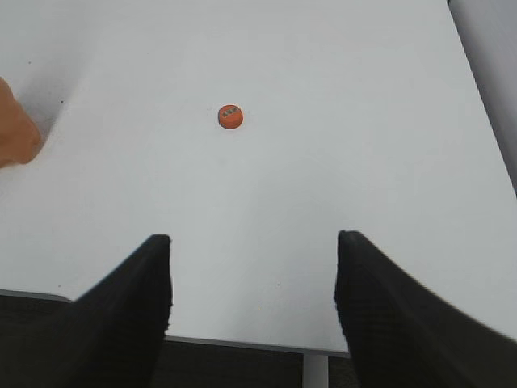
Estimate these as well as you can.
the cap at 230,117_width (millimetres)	29
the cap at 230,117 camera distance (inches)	18
